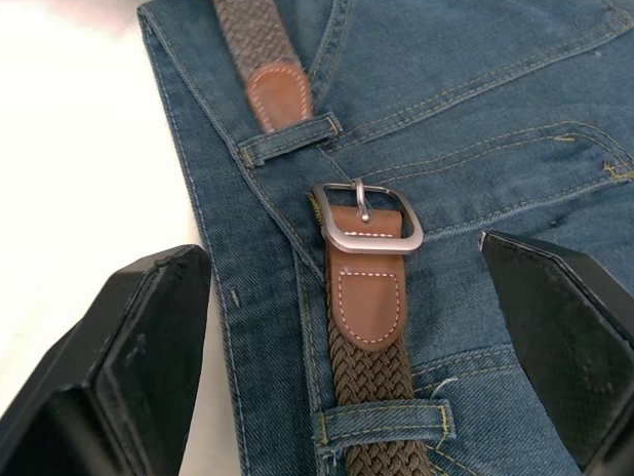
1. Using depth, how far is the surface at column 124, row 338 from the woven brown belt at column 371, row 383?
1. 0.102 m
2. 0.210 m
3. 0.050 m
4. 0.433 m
1. 0.102 m
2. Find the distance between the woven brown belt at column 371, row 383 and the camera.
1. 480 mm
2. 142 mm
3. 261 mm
2. 142 mm
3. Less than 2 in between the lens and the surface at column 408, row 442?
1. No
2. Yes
1. No
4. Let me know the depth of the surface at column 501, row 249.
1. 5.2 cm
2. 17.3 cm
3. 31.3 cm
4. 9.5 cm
4. 9.5 cm
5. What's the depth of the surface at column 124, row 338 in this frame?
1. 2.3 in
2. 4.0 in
1. 2.3 in
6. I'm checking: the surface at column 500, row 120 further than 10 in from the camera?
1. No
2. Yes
1. No
